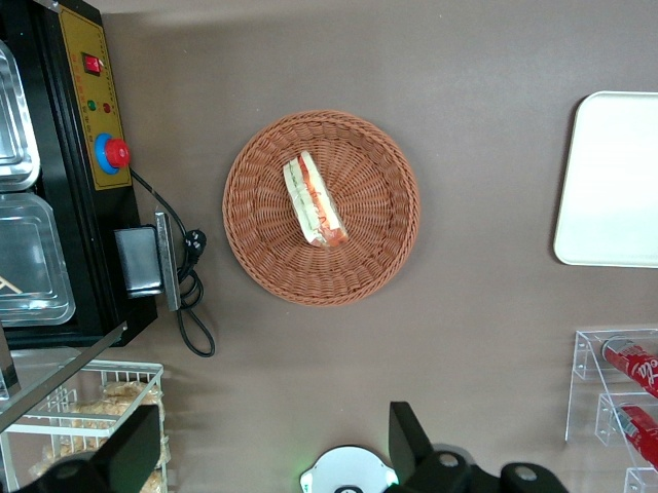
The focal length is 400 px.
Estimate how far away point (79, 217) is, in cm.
50.4
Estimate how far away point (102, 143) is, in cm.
54.0
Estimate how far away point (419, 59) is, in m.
0.590
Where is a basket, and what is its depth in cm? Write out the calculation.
Position in the image: (380, 257)
Edges: (222, 208), (418, 208)
Apparent size = 418 - 222 = 196 px
Actual size: about 29.4 cm
Depth = focal length * actual size / apparent size = 400 * 29.4 / 196 = 60.0 cm
